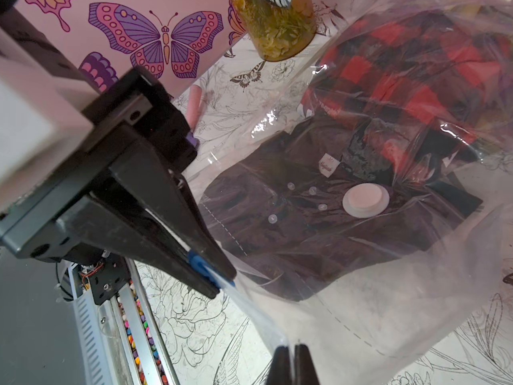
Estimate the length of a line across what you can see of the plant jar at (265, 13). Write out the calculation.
Real size: about 14.6 cm
Endpoints: (240, 18), (312, 4)
Size in pixels = sqrt((312 - 240)^2 + (18 - 4)^2) = 73 px
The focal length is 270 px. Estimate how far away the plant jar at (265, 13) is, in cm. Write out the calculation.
Distance = focal length * real size / size in pixels = 270 * 14.6 / 73 = 54.0 cm
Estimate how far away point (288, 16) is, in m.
0.520
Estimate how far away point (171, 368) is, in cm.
38.5
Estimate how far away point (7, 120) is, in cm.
6.2
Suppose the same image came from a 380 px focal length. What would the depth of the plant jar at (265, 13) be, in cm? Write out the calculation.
Distance = focal length * real size / size in pixels = 380 * 14.6 / 73 = 76.0 cm
